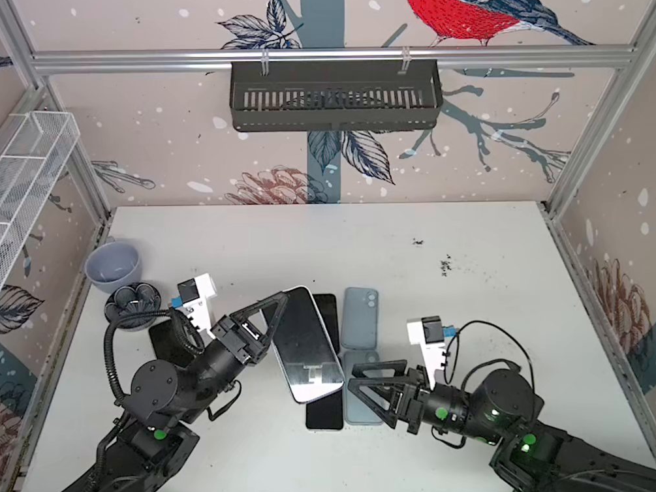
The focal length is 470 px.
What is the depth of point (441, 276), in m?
1.111
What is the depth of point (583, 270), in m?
1.177
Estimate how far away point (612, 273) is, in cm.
105.3
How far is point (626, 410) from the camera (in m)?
0.900
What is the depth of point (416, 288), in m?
1.090
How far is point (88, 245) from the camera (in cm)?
124.8
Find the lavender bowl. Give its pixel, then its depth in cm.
(110, 265), 108.3 cm
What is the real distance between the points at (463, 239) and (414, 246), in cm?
13.0
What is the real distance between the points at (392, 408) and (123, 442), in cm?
33.7
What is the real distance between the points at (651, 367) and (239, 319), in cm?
84.8
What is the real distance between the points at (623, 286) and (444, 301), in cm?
37.1
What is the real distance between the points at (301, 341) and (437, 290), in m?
0.540
